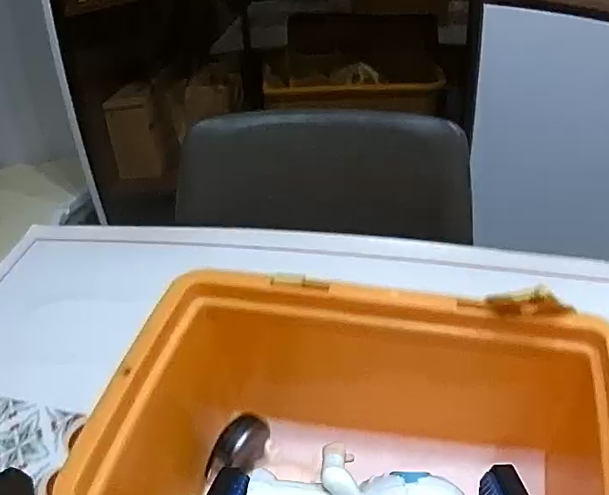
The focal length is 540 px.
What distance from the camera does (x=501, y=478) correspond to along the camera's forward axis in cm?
9.4

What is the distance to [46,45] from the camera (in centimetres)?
138.9

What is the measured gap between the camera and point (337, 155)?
0.658 m

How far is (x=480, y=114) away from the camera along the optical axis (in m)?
0.876

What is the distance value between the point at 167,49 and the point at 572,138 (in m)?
1.007

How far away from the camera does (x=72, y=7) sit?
1007mm

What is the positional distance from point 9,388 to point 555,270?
23.98 inches

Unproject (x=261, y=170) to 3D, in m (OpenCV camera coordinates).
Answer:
(-0.055, -0.098, 0.677)

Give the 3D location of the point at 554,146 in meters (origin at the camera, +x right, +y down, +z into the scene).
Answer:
(0.438, -0.196, 0.877)

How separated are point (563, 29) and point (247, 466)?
0.805 metres

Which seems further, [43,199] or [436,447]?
[43,199]

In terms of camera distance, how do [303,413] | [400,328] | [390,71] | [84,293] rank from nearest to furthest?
1. [400,328]
2. [303,413]
3. [84,293]
4. [390,71]

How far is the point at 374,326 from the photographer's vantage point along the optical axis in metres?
0.329

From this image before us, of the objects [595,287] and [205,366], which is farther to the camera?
[595,287]

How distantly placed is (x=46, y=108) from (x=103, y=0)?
0.649 metres

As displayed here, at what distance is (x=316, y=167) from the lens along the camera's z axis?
0.665 meters

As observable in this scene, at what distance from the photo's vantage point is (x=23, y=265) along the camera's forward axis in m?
0.667

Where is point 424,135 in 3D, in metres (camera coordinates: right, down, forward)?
(0.141, -0.138, 0.630)

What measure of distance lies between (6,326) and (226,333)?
36.7cm

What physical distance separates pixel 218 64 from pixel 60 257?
28.93 inches

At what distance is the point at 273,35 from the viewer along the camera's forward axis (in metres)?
1.363

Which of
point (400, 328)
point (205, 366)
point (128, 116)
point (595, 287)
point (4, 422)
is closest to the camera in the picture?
point (400, 328)

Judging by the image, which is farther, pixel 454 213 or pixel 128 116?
pixel 128 116
